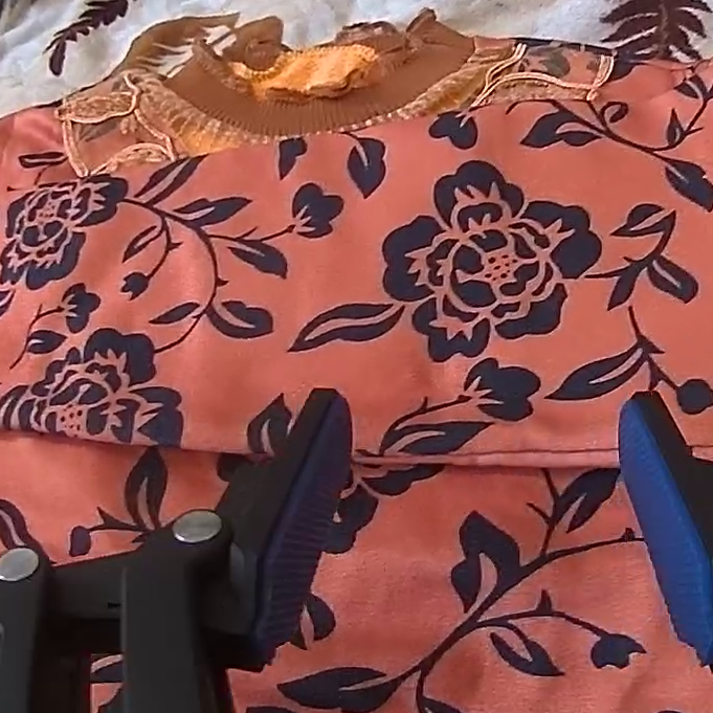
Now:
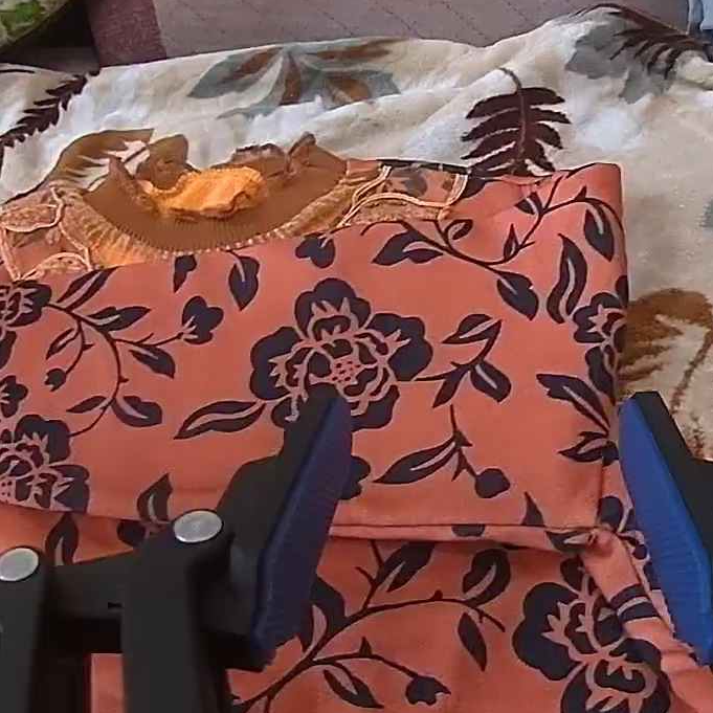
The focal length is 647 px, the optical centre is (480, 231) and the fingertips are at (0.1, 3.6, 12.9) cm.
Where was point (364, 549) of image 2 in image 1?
[536, 480]
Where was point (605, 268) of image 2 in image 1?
out of view
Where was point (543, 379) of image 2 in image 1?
out of view
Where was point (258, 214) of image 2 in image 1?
[375, 93]
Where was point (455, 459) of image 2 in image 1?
[646, 368]
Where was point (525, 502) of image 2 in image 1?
out of view
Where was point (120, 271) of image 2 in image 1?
[212, 159]
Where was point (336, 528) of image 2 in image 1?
[503, 455]
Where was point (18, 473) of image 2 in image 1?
[89, 401]
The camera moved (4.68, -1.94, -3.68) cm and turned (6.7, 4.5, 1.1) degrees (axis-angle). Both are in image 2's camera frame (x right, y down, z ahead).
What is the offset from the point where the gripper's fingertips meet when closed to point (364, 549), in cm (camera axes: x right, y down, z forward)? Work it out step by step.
Same point in image 1: (536, 480)
Lens distortion: too large to triangulate
Depth ≈ 21.4 cm
Right of the camera ≈ -4.3 cm
Down from the camera ≈ 11.6 cm
From the fingertips = (right, down, depth) − fingertips = (-4.3, 11.6, 21.4) − (0.1, 3.6, 12.9) = (-4.4, 8.0, 8.5) cm
Would closing now pinch that exact spot? no
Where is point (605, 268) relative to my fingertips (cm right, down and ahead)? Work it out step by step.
Same point in image 1: out of view, so can't triangulate
Depth ≈ 28.1 cm
Right of the camera = (x − centre x) × depth / focal length = (605 − 480) × 28.1 / 647 = 5.4 cm
Down from the camera = (y − centre y) × depth / focal length = (268 − 231) × 28.1 / 647 = 1.6 cm
From the fingertips = (right, down, depth) − fingertips = (5.4, 1.6, 28.1) − (0.1, 3.6, 12.9) = (5.3, -2.0, 15.2) cm
Would closing now pinch that exact spot? no
